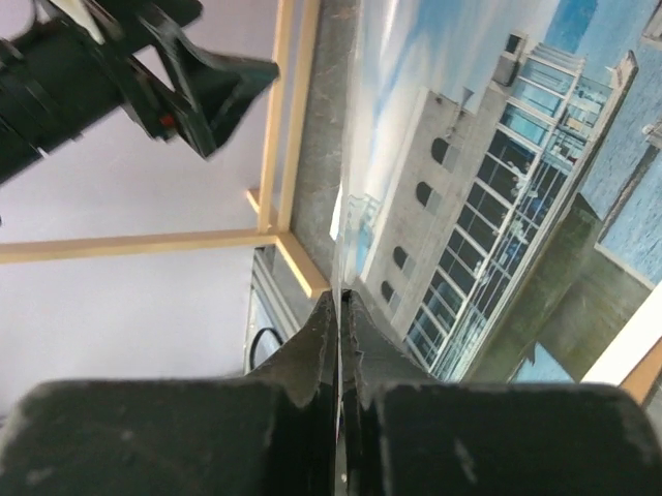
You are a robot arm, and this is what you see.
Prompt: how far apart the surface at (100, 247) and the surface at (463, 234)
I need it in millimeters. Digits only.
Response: 395

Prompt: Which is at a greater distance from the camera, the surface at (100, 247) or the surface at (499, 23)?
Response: surface at (100, 247)

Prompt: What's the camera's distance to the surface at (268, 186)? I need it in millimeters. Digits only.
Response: 563

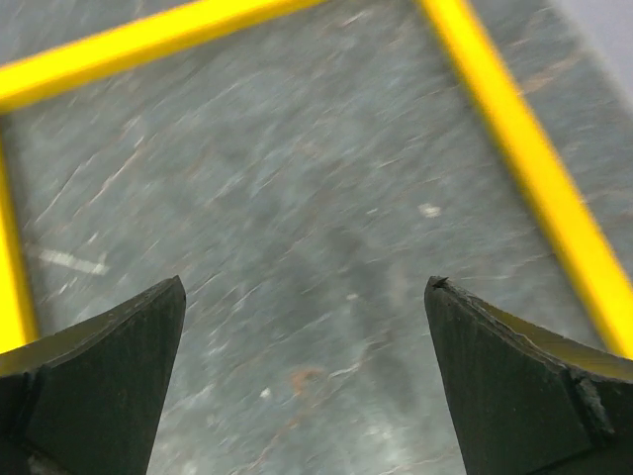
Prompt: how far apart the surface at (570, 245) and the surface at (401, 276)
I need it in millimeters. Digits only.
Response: 97

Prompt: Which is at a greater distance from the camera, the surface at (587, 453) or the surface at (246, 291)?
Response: surface at (246, 291)

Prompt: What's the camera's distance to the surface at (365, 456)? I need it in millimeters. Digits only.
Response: 227

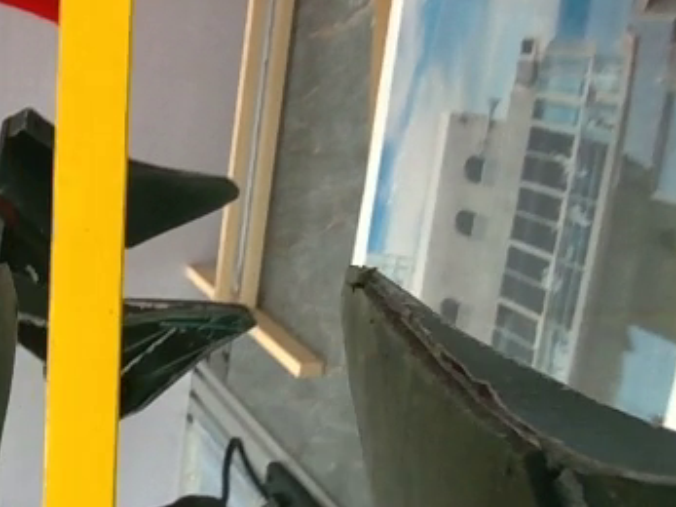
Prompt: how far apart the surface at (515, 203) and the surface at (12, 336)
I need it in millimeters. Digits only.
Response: 422

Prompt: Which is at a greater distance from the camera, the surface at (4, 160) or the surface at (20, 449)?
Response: surface at (20, 449)

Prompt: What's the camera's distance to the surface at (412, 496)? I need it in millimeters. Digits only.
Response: 112

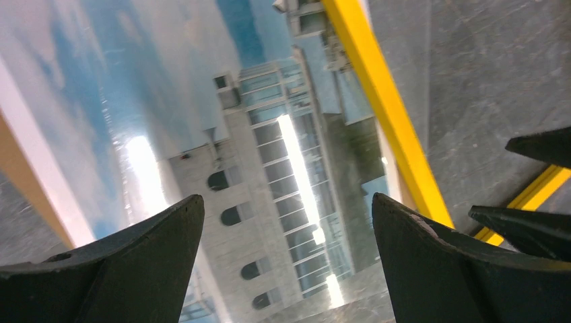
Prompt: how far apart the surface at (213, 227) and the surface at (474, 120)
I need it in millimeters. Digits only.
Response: 320

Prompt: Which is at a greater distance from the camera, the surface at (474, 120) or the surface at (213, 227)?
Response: surface at (474, 120)

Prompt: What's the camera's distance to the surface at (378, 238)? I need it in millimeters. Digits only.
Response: 137

